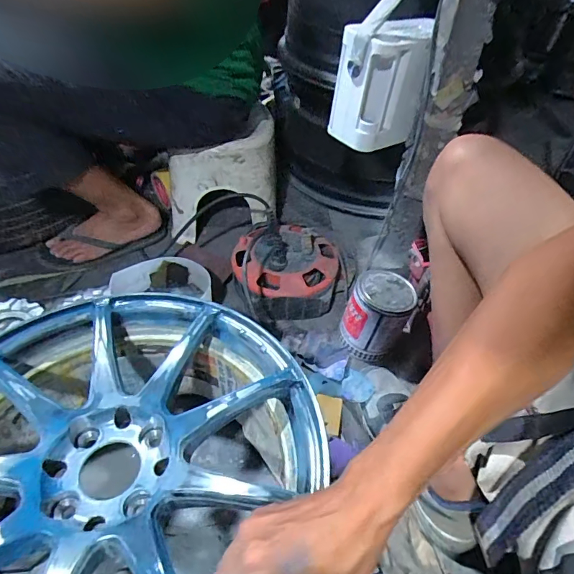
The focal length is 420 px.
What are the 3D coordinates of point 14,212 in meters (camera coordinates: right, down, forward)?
(-0.487, -0.133, 0.747)

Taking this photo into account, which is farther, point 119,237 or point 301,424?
point 119,237

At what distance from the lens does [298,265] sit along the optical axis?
0.773 m

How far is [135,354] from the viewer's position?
0.578 meters

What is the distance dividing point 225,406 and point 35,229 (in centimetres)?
58.7

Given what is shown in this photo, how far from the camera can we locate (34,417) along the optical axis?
1.432ft

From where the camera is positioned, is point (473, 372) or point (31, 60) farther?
point (31, 60)

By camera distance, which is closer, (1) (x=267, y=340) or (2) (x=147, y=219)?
(1) (x=267, y=340)

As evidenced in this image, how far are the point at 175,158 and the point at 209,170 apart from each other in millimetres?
69

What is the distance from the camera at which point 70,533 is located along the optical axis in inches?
14.56

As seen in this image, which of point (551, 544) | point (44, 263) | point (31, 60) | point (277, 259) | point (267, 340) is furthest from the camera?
point (44, 263)

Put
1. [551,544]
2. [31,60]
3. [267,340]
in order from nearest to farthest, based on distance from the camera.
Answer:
1. [551,544]
2. [267,340]
3. [31,60]

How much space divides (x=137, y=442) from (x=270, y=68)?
3.185ft

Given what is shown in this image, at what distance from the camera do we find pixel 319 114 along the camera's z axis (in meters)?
0.900

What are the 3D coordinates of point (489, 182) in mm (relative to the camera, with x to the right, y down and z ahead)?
(225, -116, 464)

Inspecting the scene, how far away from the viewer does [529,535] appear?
0.360 m

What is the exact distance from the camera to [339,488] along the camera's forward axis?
12.30 inches

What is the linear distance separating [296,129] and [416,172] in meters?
0.381

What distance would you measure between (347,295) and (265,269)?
189 millimetres

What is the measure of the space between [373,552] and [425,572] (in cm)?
29.2

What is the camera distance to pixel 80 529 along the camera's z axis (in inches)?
14.81

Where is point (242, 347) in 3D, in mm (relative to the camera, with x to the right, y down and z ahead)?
(-56, 77, 529)

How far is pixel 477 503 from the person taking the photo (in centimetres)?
49.1
